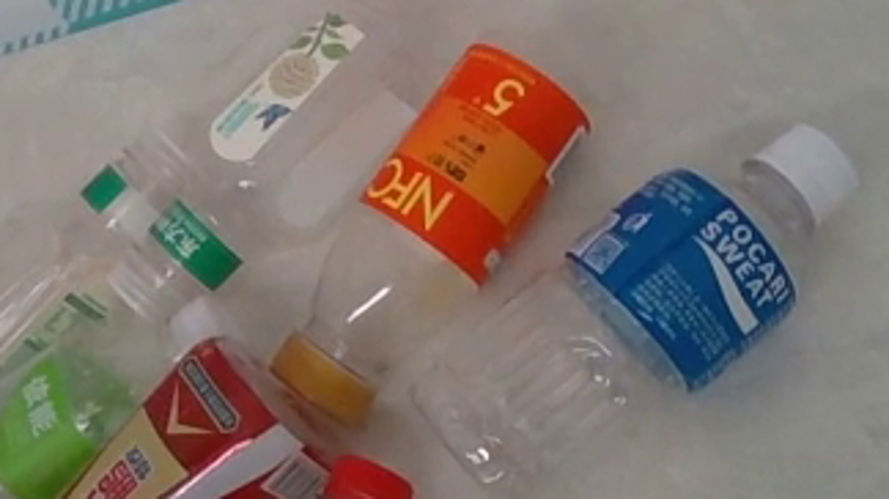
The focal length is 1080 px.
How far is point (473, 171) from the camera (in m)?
0.392
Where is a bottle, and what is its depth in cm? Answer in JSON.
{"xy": [681, 278], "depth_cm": 33.3}
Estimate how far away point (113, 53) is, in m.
0.606
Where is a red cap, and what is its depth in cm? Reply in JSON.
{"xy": [366, 489], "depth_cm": 36.6}
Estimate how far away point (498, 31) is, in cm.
49.0
